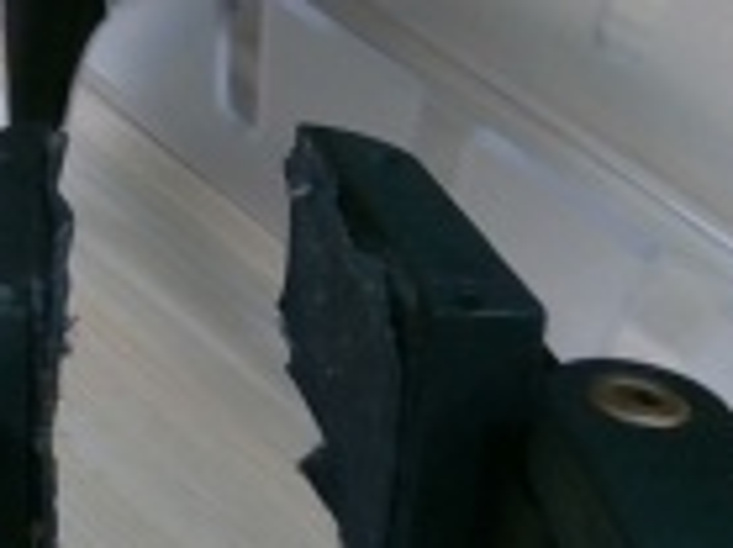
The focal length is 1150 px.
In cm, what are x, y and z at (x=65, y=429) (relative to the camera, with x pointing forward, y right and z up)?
(20.9, -5.5, -2.9)

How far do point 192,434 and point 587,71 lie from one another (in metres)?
0.110

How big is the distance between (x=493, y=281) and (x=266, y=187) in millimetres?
144

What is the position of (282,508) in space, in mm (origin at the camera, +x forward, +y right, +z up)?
(211, -16, -42)

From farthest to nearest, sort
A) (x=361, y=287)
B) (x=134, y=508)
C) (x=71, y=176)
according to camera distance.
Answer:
(x=71, y=176), (x=134, y=508), (x=361, y=287)

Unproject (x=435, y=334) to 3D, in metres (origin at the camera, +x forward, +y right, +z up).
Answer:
(0.079, 0.004, -0.004)

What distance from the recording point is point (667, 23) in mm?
227

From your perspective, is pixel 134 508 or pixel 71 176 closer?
pixel 134 508

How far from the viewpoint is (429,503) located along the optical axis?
0.083m

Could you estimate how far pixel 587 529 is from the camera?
0.233 feet

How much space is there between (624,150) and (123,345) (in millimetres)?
110

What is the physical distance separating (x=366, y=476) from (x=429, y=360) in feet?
0.042

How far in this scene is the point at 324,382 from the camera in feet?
0.317

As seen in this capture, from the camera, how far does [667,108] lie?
239 millimetres

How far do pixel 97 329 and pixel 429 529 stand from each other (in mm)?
147

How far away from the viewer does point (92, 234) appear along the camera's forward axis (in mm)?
229

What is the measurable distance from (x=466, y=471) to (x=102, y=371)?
0.145 m

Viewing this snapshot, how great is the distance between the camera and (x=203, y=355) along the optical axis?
0.222 m

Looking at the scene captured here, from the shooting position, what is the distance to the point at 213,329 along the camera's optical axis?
0.737 feet

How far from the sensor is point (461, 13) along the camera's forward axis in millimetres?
259

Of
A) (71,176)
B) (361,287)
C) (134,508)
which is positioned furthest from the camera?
(71,176)
